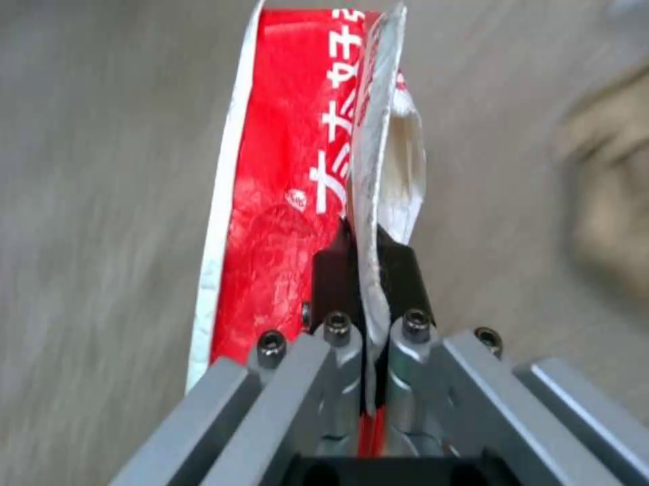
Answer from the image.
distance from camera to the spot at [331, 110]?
168 mm
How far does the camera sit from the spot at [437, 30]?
368 mm
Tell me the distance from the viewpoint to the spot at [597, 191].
259 mm
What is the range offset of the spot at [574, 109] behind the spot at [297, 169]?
161 mm
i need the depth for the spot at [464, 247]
276 mm
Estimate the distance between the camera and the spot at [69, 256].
273 mm
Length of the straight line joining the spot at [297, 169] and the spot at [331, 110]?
29 mm
